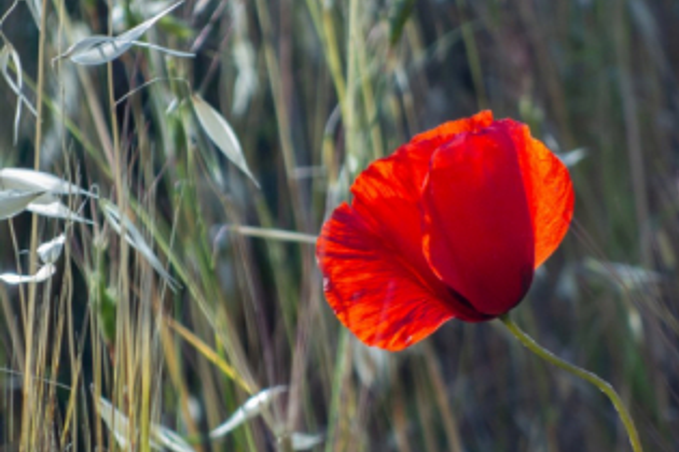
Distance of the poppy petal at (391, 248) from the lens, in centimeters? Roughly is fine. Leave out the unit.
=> 40
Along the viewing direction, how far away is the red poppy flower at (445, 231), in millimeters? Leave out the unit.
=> 387
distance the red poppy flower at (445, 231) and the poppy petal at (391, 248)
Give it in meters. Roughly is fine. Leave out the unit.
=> 0.02
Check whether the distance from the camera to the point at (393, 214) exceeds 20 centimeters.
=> yes
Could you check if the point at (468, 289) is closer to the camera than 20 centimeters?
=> no
